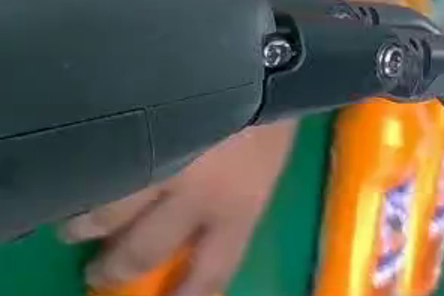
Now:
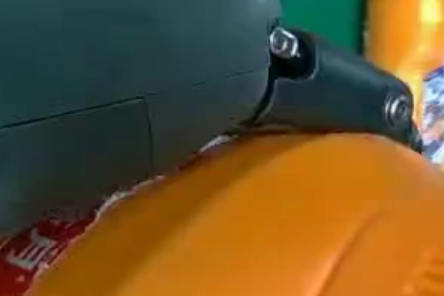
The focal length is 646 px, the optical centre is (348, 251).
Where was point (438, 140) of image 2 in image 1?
[395, 251]
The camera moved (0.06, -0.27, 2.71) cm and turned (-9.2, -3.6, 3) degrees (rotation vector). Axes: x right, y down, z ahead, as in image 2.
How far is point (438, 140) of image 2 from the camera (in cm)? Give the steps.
Same point in image 1: (395, 251)
Lens distortion: small
Corrected for the turn = (395, 251) rotated by (9.2, 3.6, -3) degrees = (434, 142)
Disparity in x = 434 − 438 = -4 px, too small to triangulate
Estimated depth ≈ 49.3 cm
